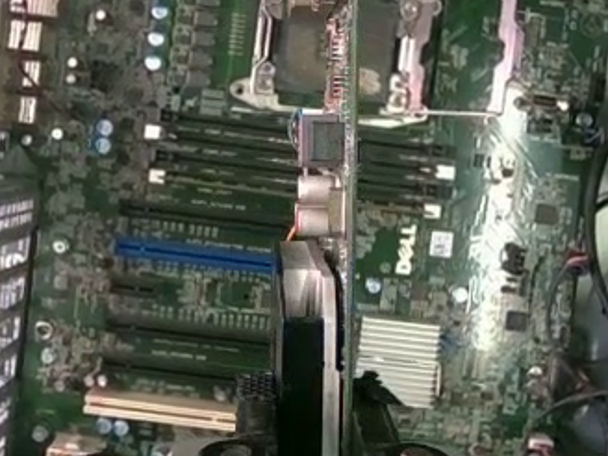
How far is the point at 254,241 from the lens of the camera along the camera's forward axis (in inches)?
14.98

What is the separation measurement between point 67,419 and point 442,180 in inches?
9.18

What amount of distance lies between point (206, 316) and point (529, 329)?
0.17 metres

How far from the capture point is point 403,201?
0.38 meters

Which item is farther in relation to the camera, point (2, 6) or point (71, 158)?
point (71, 158)

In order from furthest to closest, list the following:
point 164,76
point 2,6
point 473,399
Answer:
1. point 473,399
2. point 164,76
3. point 2,6

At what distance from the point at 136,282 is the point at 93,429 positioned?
8.1 centimetres

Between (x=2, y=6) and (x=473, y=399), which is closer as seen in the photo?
(x=2, y=6)

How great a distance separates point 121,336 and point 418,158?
0.18m

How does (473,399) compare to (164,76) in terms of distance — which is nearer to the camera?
(164,76)

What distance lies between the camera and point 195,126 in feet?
1.22

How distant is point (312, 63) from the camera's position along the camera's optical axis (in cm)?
37.2

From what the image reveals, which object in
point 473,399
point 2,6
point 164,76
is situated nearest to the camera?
point 2,6

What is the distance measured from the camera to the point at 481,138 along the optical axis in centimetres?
38.2

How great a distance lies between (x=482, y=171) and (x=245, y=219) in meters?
0.13

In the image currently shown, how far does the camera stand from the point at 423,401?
39.1 cm

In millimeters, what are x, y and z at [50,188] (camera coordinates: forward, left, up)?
(376, 132, 21)

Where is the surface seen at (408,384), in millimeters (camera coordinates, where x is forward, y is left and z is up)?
(389, -54, -81)

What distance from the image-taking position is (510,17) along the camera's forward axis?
322mm

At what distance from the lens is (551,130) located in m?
0.38

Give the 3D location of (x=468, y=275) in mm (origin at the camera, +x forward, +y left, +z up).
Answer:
(389, -86, -24)

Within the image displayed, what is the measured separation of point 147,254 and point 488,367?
189 millimetres

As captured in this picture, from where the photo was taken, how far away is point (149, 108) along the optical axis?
372 mm
